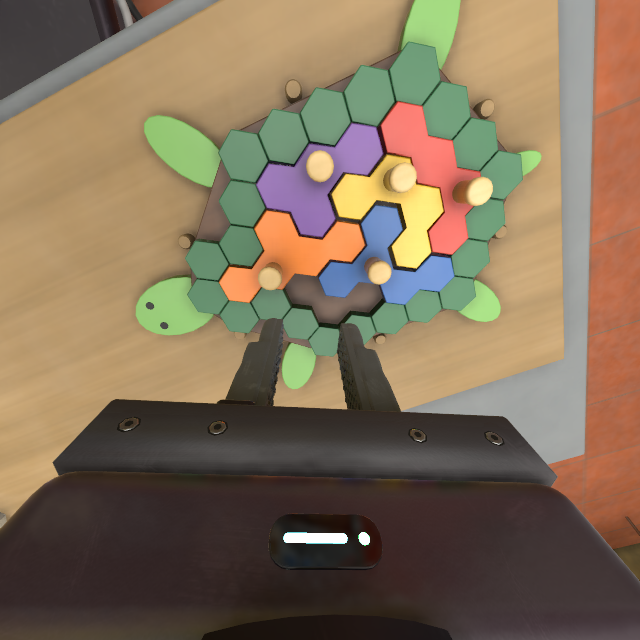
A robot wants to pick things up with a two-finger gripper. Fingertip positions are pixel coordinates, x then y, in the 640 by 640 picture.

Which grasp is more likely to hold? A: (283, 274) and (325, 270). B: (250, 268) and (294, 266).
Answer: B

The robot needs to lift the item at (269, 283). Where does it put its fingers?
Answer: [[246, 272], [299, 273]]

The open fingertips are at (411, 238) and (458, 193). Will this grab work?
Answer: No

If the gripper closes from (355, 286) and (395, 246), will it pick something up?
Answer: Yes

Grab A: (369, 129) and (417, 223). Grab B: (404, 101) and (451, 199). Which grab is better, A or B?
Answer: A

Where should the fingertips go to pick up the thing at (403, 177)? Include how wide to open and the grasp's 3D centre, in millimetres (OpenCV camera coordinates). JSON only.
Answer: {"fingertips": [[390, 144], [398, 212]], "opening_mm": 37, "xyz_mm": [45, -83, 162]}

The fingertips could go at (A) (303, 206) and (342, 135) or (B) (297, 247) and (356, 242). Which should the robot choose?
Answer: A

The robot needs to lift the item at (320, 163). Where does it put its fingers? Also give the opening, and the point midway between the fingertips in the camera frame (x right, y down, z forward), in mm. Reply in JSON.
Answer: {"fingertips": [[288, 159], [349, 179]], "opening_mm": 37, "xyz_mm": [0, -87, 158]}

